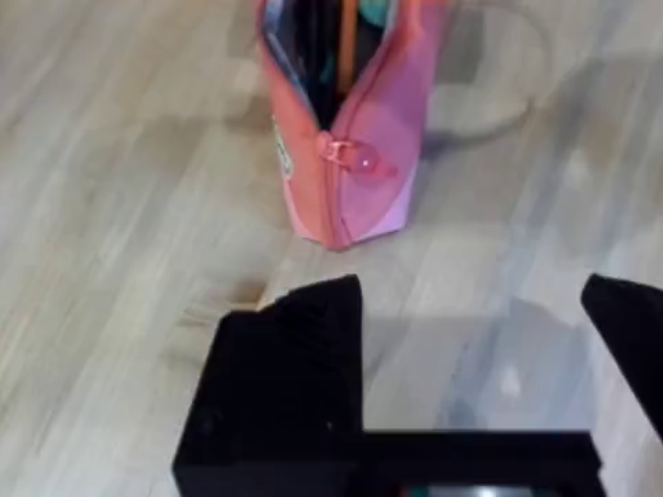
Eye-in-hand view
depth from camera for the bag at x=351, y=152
around 26.4cm
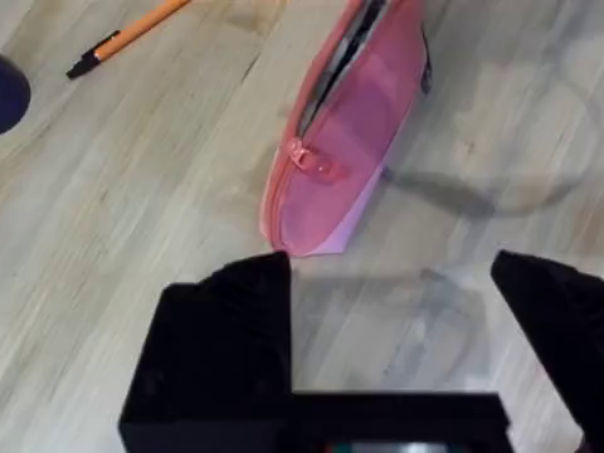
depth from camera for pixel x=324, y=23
around 43.1cm
